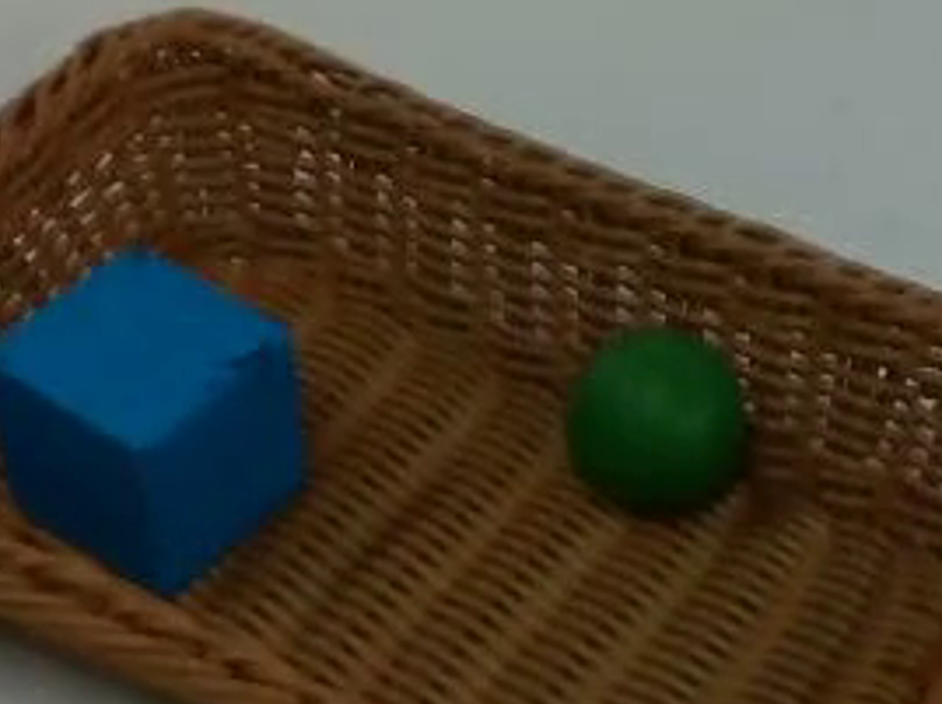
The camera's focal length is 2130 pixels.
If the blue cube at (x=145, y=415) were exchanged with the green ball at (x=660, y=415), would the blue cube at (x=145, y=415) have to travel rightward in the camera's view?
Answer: yes
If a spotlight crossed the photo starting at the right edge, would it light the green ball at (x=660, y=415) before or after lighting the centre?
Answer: before
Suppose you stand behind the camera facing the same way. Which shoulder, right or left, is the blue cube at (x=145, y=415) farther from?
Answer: right
